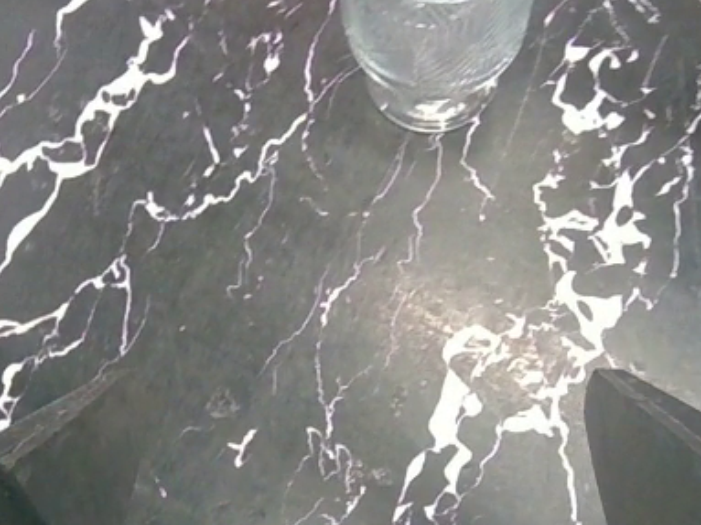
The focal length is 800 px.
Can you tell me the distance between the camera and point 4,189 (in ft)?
1.137

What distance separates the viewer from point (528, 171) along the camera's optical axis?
331 millimetres

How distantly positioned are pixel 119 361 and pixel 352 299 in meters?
0.099

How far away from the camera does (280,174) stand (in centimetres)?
33.8

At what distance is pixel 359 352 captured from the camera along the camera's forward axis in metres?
0.320

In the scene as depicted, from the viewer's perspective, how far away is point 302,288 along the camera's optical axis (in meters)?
0.327

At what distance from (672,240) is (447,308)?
0.315ft

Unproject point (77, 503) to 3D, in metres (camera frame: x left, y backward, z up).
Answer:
(0.038, -0.111, -0.034)

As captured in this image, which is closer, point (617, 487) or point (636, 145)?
point (617, 487)

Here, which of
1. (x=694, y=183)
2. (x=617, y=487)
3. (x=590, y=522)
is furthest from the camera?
(x=694, y=183)

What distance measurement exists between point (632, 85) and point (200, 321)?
0.679ft

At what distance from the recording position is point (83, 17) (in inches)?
14.24

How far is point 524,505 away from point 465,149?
147mm

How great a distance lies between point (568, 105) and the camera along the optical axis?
33.5cm

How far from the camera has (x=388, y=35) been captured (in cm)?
25.4

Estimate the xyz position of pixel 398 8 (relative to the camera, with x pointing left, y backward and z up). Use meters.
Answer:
(-0.014, -0.234, 0.074)

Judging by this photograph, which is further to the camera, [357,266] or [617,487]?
[357,266]

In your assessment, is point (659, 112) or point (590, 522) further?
point (659, 112)

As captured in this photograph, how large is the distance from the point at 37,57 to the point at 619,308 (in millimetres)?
274

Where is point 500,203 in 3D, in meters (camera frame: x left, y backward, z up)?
(-0.062, -0.328, 0.024)

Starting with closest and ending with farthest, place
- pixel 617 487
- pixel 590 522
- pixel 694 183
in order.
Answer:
pixel 617 487, pixel 590 522, pixel 694 183

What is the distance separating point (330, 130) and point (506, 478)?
6.31 inches

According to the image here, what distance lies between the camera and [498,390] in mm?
312
